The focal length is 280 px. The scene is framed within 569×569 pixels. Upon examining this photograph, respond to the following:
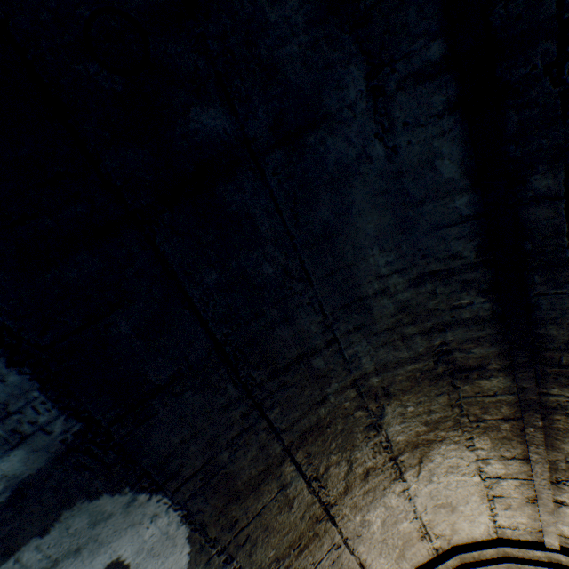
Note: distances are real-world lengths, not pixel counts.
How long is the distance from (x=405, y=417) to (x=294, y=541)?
2.00 ft

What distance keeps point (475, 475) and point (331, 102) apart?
1.52m

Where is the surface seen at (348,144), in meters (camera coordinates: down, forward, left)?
(-0.35, 0.71, -0.16)

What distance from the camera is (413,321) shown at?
913mm

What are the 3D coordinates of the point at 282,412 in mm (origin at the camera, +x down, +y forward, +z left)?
(417, 924, 7)

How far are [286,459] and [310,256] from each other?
2.28 ft

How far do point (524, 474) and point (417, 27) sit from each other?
1.56m

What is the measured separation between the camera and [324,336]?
907mm

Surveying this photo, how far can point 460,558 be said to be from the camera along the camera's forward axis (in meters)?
1.41

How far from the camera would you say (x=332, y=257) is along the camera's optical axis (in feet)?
2.73

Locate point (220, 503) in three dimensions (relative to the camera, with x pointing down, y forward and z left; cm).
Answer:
(67, 87, 19)

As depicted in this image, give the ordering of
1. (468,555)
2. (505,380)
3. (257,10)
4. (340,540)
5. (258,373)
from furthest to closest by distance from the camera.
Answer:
(468,555) → (340,540) → (505,380) → (258,373) → (257,10)

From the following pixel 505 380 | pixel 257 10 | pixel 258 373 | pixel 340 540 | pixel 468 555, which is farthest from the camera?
pixel 468 555

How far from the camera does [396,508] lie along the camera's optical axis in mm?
1246

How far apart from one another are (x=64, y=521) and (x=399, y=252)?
3.52 feet

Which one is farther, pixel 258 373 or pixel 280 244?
pixel 258 373

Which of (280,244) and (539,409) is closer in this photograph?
(280,244)

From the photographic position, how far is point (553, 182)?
2.10 ft

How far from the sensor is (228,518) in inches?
35.0

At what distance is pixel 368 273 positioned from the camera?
851 mm

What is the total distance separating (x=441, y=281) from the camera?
842 millimetres

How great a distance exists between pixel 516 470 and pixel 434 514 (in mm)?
436

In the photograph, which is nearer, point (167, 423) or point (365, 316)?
point (167, 423)
